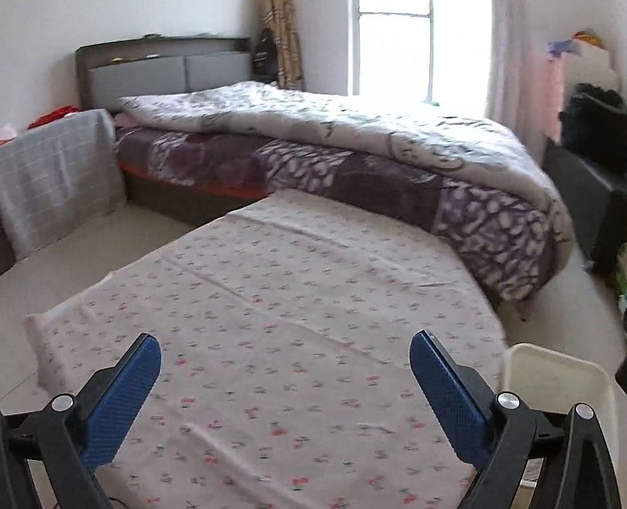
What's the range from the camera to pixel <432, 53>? 210.1 centimetres.
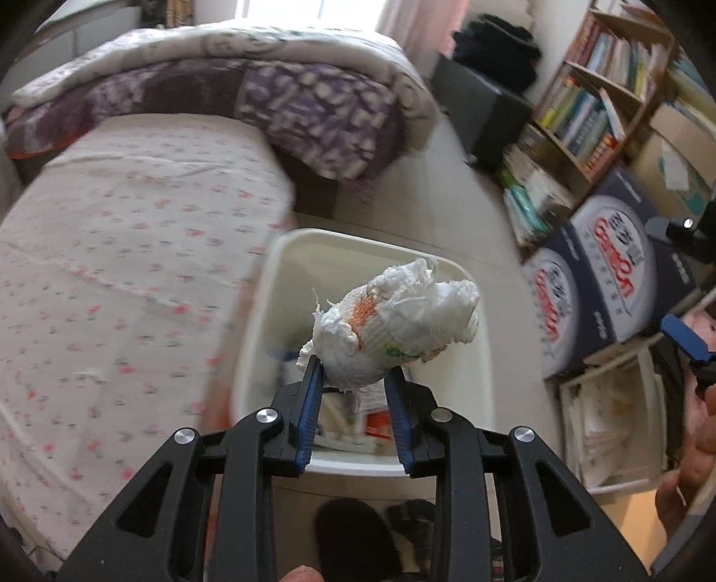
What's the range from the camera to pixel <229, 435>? 7.1 centimetres.
